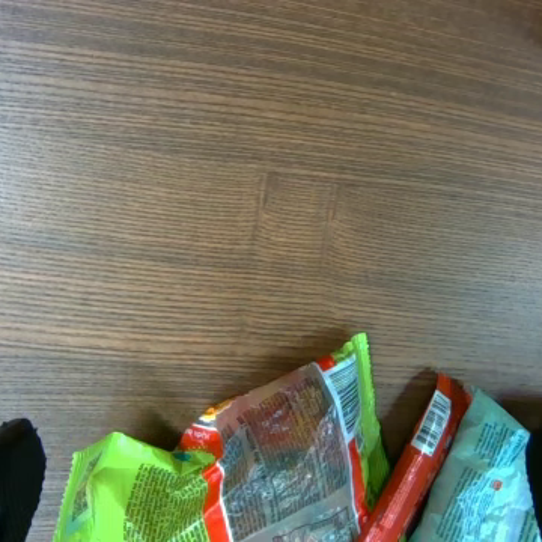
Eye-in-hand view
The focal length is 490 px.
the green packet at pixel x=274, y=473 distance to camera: 8.6 inches
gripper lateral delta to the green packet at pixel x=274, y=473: left: 0.2 inches
